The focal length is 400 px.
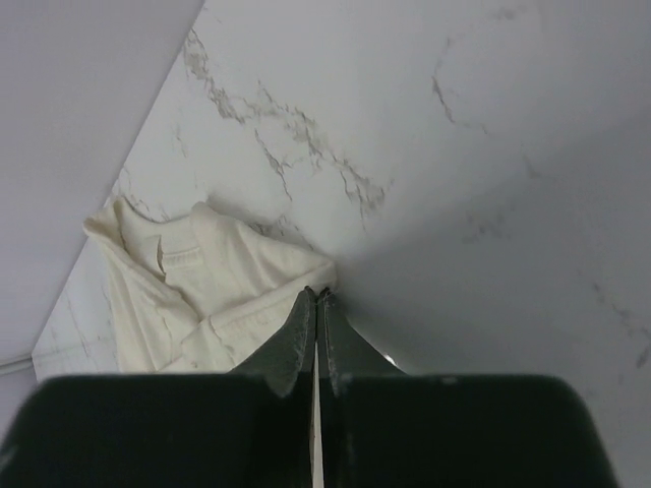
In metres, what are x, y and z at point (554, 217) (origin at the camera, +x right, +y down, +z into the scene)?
(0.055, -0.007, 0.095)

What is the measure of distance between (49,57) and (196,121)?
0.072 metres

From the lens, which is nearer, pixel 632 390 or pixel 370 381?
pixel 370 381

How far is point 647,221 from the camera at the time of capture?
3.25 inches

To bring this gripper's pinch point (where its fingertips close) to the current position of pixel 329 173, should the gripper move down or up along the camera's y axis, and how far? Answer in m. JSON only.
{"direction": "up", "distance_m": 0.047}

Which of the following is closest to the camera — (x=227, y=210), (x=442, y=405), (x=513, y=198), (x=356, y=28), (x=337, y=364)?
(x=442, y=405)

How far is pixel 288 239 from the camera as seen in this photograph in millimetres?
167

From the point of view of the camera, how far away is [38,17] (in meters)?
0.168

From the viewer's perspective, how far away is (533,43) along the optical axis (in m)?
0.093

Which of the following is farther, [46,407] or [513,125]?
[513,125]

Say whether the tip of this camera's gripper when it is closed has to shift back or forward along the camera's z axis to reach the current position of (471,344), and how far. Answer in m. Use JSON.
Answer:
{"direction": "back", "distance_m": 0.034}

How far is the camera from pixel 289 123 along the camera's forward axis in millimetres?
157

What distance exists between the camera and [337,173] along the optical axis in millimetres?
143

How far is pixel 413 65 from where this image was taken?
0.116 metres

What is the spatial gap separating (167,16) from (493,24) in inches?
6.29

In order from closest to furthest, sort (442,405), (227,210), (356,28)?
(442,405) < (356,28) < (227,210)

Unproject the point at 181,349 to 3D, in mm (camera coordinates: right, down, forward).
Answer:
(-86, 63, 240)

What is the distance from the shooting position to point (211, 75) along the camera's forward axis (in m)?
0.192

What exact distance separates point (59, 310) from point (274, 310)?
1.684 ft

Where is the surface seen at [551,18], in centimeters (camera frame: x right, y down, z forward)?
(5.2, -5.2, 9.0)

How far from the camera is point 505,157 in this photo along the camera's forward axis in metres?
0.101

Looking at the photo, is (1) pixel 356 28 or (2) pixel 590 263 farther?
(1) pixel 356 28

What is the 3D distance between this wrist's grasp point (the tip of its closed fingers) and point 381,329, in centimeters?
2.6

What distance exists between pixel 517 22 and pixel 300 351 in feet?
0.306

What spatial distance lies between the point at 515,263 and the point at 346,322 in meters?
0.047

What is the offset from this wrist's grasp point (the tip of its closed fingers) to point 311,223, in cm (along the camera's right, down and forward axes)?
(-0.3, -2.9, 0.7)

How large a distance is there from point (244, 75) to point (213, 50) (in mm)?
30
